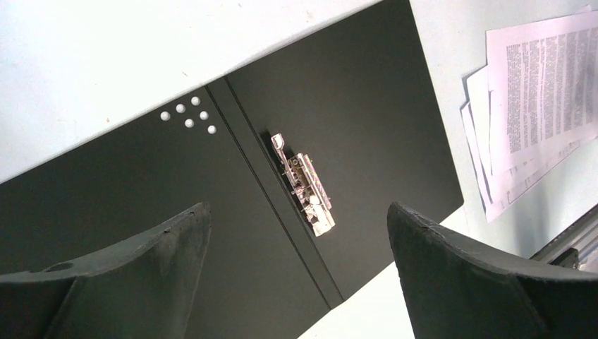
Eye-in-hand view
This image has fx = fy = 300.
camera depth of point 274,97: 30.9 centimetres.
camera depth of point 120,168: 26.5 centimetres.
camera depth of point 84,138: 25.1 centimetres.
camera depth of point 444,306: 9.0 centimetres.
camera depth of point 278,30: 29.9 centimetres.
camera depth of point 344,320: 40.1 centimetres.
